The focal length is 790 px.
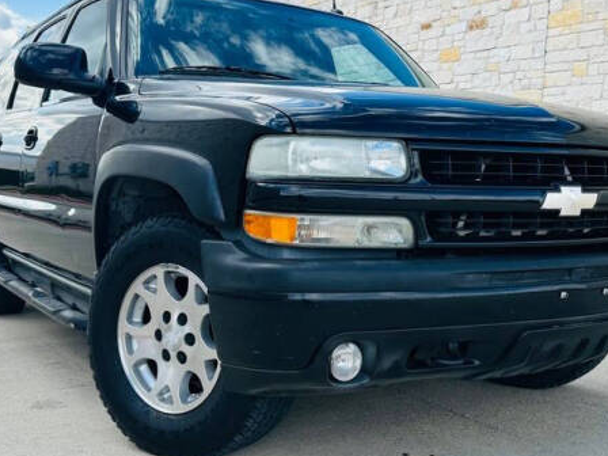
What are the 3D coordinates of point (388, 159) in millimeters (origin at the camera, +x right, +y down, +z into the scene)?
(252, -203, 2333)

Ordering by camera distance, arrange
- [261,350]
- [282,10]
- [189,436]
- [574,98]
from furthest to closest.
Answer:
[574,98] > [282,10] > [189,436] > [261,350]

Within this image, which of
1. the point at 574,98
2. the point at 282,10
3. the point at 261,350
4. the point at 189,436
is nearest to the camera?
the point at 261,350

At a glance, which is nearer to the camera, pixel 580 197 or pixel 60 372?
pixel 580 197

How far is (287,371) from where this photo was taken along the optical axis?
7.47 ft

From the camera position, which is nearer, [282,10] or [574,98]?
[282,10]

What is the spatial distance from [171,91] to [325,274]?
107 centimetres

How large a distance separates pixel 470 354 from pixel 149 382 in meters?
1.18

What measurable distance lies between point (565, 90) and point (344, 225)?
25.3ft

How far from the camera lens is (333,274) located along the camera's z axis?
2.21 metres

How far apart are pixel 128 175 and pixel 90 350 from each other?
657mm

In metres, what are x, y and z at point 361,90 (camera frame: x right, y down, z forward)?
(0.20, -0.47, 2.69)

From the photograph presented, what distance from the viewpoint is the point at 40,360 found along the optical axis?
429 cm

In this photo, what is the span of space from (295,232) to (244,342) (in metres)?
0.35

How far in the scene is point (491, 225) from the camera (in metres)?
2.46

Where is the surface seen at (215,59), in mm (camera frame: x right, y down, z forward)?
(-376, -717, 3400)

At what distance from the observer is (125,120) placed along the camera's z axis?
3011 mm

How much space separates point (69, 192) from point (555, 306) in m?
2.18

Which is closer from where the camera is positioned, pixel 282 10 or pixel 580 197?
pixel 580 197

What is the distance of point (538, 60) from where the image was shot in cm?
958

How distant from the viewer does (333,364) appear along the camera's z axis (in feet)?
7.49

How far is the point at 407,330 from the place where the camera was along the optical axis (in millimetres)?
2246

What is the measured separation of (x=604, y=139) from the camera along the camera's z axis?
9.04ft
